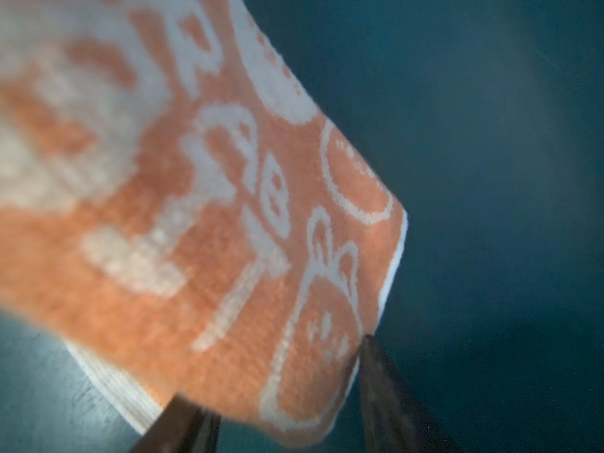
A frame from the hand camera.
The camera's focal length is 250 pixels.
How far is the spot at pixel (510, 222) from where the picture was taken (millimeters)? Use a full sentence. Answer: Seen from the camera, the spot at pixel (510, 222) lies at a depth of 166 millimeters.
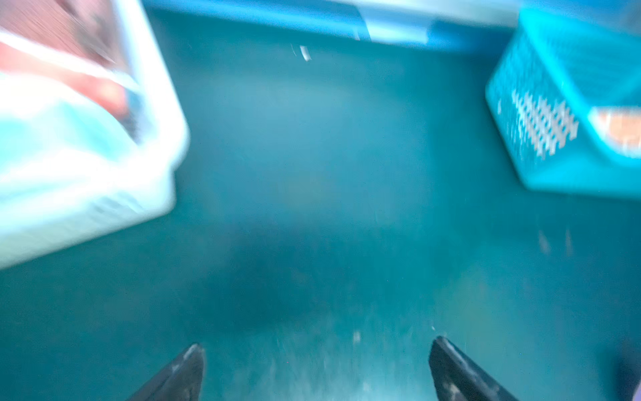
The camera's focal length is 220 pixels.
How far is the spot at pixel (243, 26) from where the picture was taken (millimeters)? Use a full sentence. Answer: Seen from the camera, the spot at pixel (243, 26) lies at a depth of 340 millimeters.
